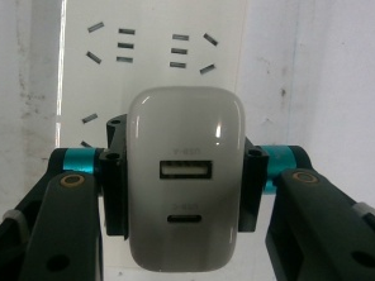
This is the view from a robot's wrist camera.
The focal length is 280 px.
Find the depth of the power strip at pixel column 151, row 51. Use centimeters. Approximately 12.9 centimeters.
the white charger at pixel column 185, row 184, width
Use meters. Approximately 0.032 meters.
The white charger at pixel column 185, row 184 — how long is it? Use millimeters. Approximately 56 millimeters.
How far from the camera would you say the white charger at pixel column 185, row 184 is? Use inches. Approximately 3.0 inches.
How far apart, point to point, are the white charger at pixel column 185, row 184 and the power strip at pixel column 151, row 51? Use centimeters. Approximately 7.8 centimeters.
